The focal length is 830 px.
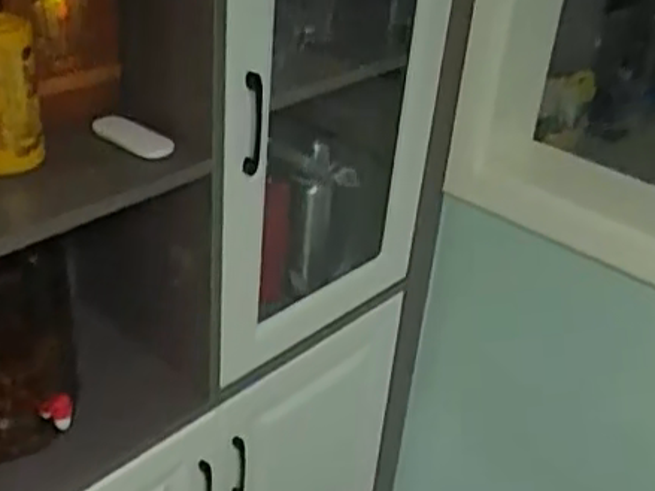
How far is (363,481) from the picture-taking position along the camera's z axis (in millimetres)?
1428

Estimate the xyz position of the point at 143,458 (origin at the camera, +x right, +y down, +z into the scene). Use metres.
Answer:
(-0.232, 0.269, 1.051)

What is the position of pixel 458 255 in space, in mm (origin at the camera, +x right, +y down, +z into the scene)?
(209, 16, 1326)

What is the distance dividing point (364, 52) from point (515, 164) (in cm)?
33.1

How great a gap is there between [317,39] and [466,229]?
0.428 meters

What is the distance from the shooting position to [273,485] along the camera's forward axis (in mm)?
1235

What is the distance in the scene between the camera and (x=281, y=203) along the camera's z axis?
3.814 ft

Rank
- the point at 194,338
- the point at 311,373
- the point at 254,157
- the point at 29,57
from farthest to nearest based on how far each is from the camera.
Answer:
the point at 311,373 > the point at 194,338 > the point at 254,157 > the point at 29,57

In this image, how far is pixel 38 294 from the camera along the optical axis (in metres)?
0.910

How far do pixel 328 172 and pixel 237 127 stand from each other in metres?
0.327

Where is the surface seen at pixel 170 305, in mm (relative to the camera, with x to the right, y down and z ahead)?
(-194, 74, 1027)

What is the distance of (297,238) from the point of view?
3.997 ft

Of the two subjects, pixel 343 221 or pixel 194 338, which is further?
pixel 343 221

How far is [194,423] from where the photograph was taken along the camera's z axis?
108.2 centimetres

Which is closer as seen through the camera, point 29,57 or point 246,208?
point 29,57

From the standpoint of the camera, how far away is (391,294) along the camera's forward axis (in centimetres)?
133.3

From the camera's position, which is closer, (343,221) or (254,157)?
(254,157)

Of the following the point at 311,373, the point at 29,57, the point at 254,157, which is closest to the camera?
the point at 29,57

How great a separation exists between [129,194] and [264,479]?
0.545 metres

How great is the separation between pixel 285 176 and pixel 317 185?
7.5 centimetres

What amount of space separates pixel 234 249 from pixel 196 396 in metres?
0.210

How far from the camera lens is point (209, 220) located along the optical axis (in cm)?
93.2

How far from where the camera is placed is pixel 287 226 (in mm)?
1200
